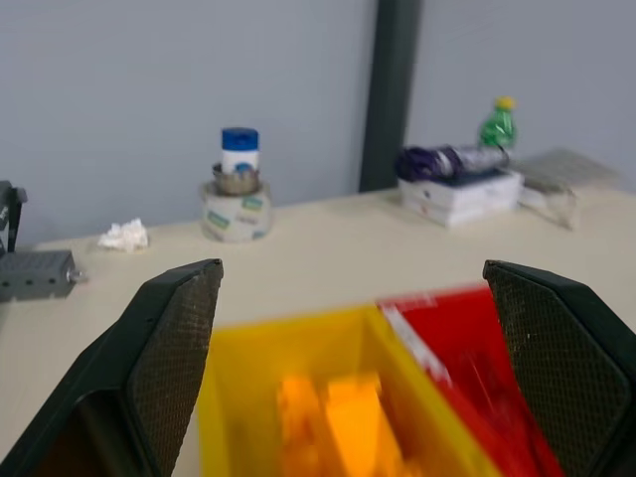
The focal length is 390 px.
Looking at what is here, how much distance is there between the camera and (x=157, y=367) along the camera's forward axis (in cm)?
6.4

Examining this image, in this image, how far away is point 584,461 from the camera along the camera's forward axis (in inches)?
2.52

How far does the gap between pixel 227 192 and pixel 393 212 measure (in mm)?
270

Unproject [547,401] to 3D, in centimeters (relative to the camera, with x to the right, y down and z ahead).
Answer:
(4.4, 3.1, 7.5)

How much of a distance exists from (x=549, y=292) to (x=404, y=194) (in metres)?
0.578

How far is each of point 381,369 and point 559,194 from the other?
54.9 cm

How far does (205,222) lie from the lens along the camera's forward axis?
527 mm

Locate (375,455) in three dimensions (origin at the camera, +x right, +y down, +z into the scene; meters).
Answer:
(0.028, 0.108, 0.196)

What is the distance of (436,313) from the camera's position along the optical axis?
277 millimetres

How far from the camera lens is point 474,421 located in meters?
0.189

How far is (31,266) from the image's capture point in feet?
1.262

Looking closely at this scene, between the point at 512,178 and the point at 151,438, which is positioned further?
the point at 512,178

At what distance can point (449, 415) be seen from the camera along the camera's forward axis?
7.52 inches

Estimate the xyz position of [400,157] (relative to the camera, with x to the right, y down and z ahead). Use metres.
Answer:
(0.122, -0.123, 0.586)

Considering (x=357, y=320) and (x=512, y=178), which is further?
(x=512, y=178)

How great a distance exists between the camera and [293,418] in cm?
23.8

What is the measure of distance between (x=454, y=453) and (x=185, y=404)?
0.146 m

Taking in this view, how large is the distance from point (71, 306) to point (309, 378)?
26.5 cm

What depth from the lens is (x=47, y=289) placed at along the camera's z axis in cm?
39.0

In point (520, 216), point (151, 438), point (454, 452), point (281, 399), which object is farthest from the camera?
point (520, 216)

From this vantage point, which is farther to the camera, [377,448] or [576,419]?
[377,448]

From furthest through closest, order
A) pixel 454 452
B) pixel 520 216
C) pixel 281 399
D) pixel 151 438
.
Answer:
pixel 520 216 → pixel 281 399 → pixel 454 452 → pixel 151 438

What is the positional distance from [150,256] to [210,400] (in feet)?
1.065
